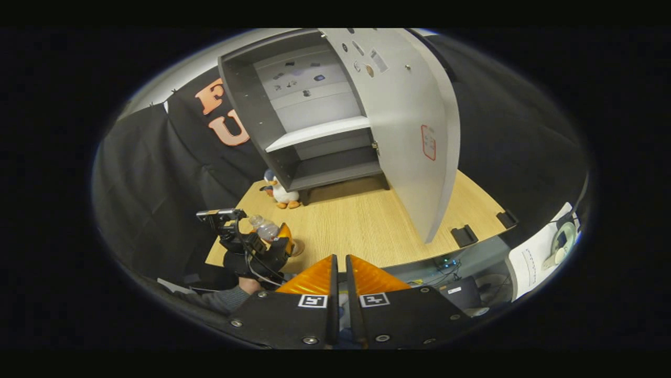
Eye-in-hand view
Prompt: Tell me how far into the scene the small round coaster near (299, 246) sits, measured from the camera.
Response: Seen from the camera, the small round coaster near (299, 246) lies at a depth of 57.6 cm.

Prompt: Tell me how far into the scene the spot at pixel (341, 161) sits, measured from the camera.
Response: Seen from the camera, the spot at pixel (341, 161) lies at a depth of 79.3 cm.

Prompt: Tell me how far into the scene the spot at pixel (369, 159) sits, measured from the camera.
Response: Seen from the camera, the spot at pixel (369, 159) lies at a depth of 74.0 cm.

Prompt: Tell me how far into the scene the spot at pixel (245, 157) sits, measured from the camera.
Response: Seen from the camera, the spot at pixel (245, 157) lies at a depth of 104.7 cm.

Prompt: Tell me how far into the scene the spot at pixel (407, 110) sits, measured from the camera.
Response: Seen from the camera, the spot at pixel (407, 110) lies at a depth of 17.5 cm.

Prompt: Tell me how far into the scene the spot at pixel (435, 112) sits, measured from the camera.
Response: Seen from the camera, the spot at pixel (435, 112) lies at a depth of 11.6 cm.

